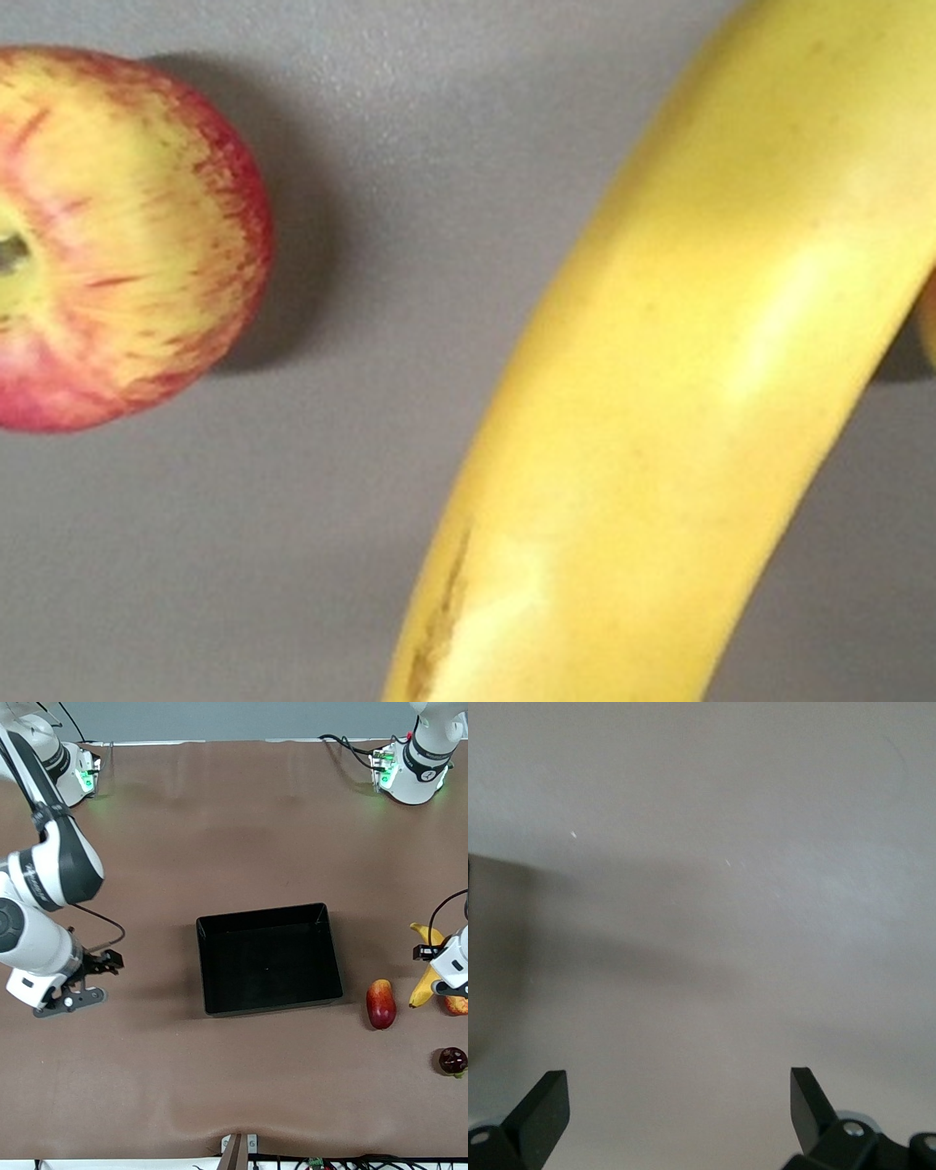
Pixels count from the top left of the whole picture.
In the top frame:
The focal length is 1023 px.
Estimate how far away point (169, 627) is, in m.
0.27
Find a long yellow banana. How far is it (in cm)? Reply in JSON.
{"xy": [655, 490], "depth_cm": 10.6}
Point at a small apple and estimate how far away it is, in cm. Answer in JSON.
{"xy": [38, 238], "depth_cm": 17.1}
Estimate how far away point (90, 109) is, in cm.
17.1
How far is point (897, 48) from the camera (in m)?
0.10
